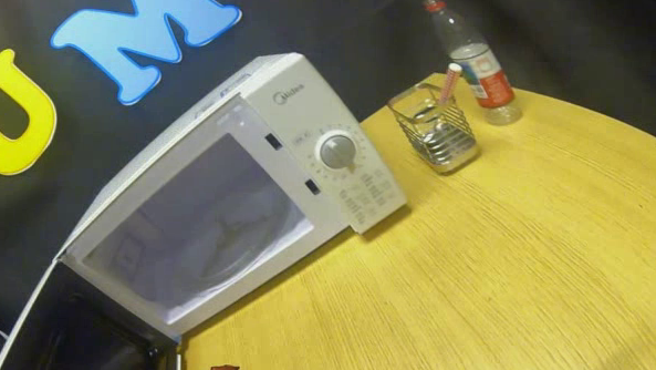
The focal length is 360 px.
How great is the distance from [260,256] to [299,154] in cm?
18.1

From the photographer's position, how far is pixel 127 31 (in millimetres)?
652

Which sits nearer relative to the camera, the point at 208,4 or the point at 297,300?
the point at 297,300

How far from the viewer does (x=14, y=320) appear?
2.223 ft

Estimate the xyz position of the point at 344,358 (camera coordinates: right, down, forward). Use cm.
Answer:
(2.5, 19.0, 31.9)

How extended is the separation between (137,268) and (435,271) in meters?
0.39

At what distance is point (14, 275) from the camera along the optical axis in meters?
0.67

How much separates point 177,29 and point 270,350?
0.74m

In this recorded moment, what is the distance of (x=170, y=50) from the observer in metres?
0.70

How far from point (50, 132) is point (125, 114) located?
0.19m

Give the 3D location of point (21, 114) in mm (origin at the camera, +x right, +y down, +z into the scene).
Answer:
(-678, -244, 617)

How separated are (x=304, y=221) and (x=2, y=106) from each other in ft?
2.56

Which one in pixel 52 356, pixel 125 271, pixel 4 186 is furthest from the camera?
pixel 4 186

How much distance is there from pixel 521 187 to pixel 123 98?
0.77 meters

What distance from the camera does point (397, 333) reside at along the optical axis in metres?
0.32

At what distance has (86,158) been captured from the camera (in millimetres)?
706

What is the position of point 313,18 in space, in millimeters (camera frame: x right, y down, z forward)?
(-2, -438, 750)

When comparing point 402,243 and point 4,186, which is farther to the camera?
point 4,186

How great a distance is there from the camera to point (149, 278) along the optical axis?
0.45 metres

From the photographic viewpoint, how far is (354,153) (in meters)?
0.39

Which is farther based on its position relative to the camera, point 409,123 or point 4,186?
point 4,186

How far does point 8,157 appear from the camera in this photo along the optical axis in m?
0.63

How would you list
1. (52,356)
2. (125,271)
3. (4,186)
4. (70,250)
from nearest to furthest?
(52,356) → (70,250) → (125,271) → (4,186)
